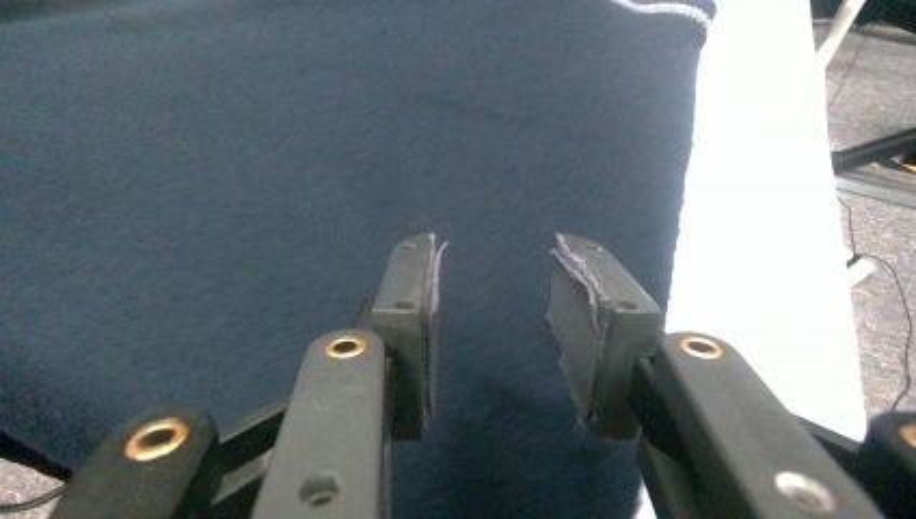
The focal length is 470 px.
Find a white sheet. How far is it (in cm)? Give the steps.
Position in the image: (757, 217)
Edge pixels: (678, 230), (840, 214)
Apparent span = sqrt((840 - 678)^2 + (230 - 214)^2) = 163 px
True span: about 5.9 cm
Distance from the camera = focal length * true span / apparent span = 470 * 5.9 / 163 = 17.0 cm
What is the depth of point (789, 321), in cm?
13.8
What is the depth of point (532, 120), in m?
0.210
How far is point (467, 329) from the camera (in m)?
0.133
